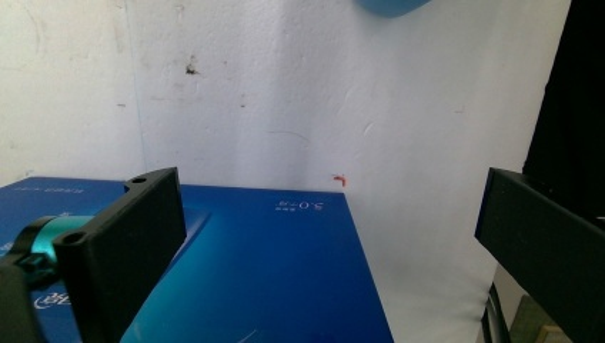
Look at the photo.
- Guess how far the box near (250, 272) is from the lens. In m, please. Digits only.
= 0.145
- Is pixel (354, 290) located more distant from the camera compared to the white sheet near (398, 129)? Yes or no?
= No.
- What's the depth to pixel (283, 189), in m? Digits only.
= 0.245
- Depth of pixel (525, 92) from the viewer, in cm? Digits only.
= 22.6
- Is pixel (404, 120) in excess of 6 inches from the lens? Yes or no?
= Yes.
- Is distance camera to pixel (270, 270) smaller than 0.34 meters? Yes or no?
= Yes.
